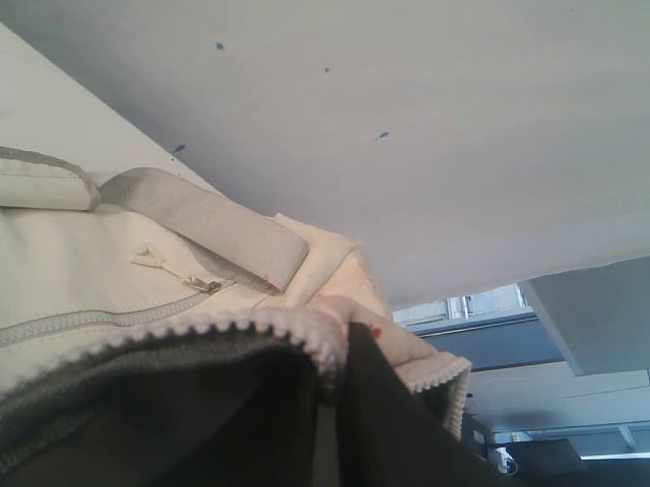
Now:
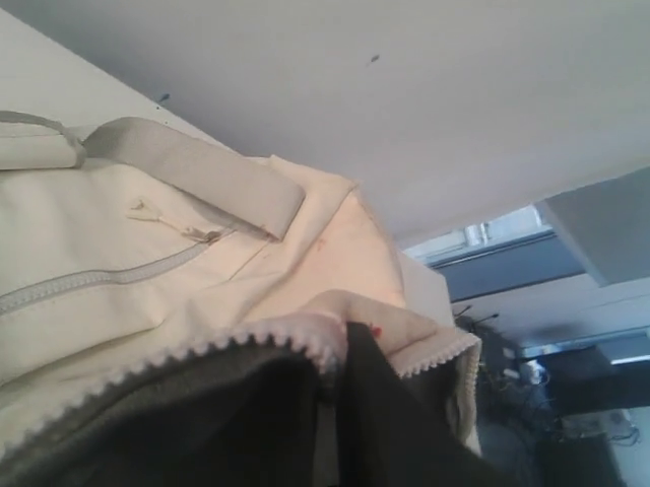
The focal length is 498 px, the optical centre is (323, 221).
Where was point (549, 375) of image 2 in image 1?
[518, 465]
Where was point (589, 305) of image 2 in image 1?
[563, 395]
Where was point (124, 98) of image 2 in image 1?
[141, 147]
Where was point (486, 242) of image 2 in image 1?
[467, 317]
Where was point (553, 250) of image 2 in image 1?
[533, 332]
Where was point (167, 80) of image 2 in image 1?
[183, 133]
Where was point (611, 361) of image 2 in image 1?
[581, 456]
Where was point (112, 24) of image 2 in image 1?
[140, 77]
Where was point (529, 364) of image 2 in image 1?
[498, 451]
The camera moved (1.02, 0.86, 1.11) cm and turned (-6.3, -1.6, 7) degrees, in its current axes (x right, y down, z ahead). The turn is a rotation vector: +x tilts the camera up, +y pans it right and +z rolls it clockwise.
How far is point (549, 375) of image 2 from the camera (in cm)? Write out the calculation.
Match in image 1: (518, 465)
Lens distortion: small
Without the rotation = (518, 465) rotated by (6.3, 1.6, -7) degrees = (550, 378)
Disparity in y = 378 - 375 = 3 px, too small to triangulate
Depth by eye ≈ 286.3 cm
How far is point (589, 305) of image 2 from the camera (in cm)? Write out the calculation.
Match in image 1: (563, 395)
Lens distortion: small
Without the rotation = (563, 395) rotated by (6.3, 1.6, -7) degrees = (589, 307)
Disparity in y = 307 - 305 = 2 px, too small to triangulate
Depth by eye ≈ 212.0 cm
